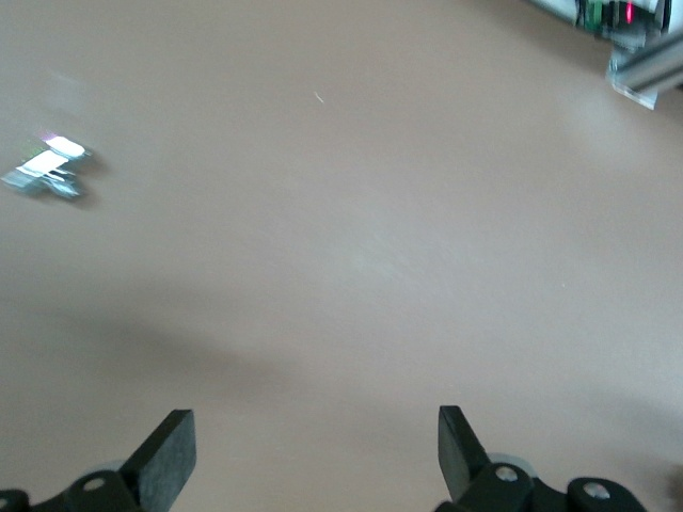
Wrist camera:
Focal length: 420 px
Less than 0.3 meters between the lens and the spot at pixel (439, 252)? no
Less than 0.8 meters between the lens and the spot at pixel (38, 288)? yes
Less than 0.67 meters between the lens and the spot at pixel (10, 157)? yes
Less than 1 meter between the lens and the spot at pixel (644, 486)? yes
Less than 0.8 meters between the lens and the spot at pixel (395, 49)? yes
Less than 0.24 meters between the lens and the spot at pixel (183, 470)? yes
